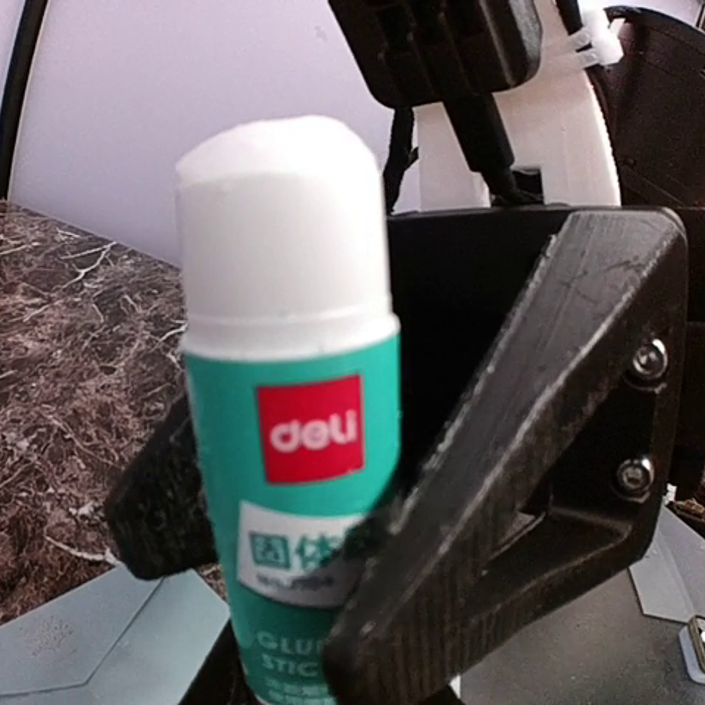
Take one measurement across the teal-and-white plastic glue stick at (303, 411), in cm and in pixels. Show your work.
Physical size ≈ 2.2 cm
Opposite edges: (195, 425), (399, 400)
Size in pixels = √((399 - 195)² + (425 - 400)²) = 206 px
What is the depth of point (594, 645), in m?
0.35
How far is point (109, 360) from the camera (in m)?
0.48
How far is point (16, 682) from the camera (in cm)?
20.4
